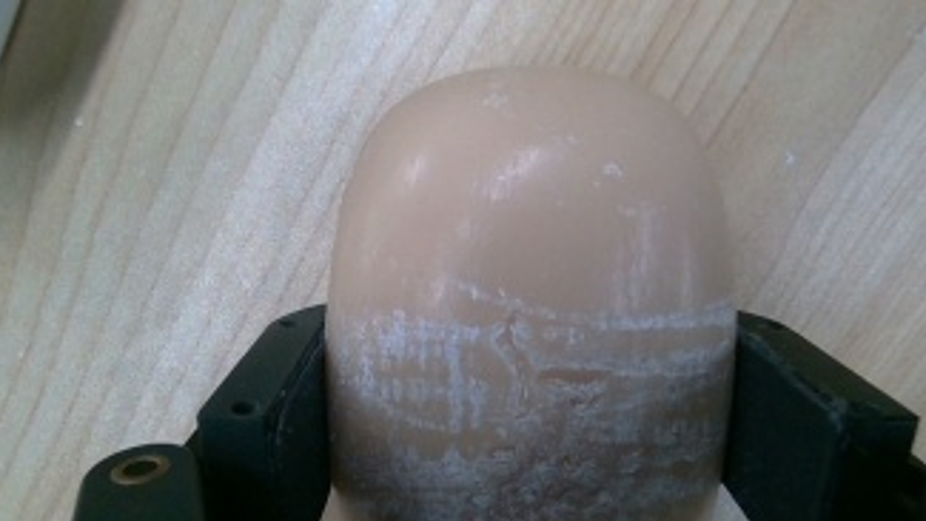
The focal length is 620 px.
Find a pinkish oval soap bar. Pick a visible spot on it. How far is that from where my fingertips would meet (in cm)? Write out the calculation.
Where the fingertips would meet: at (514, 353), depth ≈ 11.2 cm
Pinkish oval soap bar: at (531, 320), depth ≈ 6.5 cm
Forward = object depth - fingertip depth = 6.5 - 11.2 = -4.7 cm
Right of the fingertips ≈ -0.2 cm
Down from the fingertips ≈ -0.4 cm
Straight-line distance = √(forward² + right² + down²) = √((-4.7)² + (-0.2)² + (-0.4)²) = 4.7 cm
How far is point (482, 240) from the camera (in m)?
0.07
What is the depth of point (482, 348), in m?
0.07
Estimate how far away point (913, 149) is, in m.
0.10
